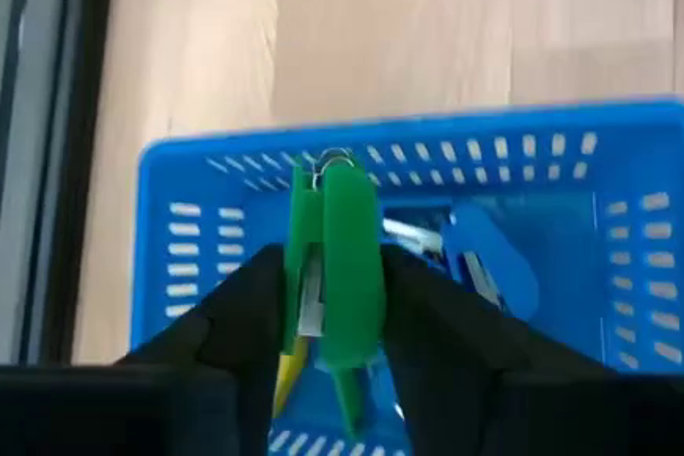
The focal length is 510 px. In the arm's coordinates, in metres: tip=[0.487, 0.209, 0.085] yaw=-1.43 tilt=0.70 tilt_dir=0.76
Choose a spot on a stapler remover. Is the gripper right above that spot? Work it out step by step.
Stapler remover: at (338, 260)
Spot straight below the gripper: (328, 267)
Gap right in the picture ≈ 0.008 m
Gap up in the picture ≈ 0.001 m
Picture right, in the arm's axes = (cos(yaw), sin(yaw)) = (cos(-1.43), sin(-1.43)) = (0.140, -0.990)
Picture up, in the arm's axes = (-sin(yaw), cos(yaw)) = (0.990, 0.140)
Move = gap right · picture right + gap up · picture up = 0.008 · (0.140, -0.990) + 0.001 · (0.990, 0.140) = (0.002, -0.008) m
Goal = tip + move = (0.487, 0.209) + (0.002, -0.008) = (0.489, 0.201) m
Length of the move = √(0.002² + (-0.008)²) = 0.008 m
Lined up (within 0.02 m)? 0.008 < 0.02, so yes
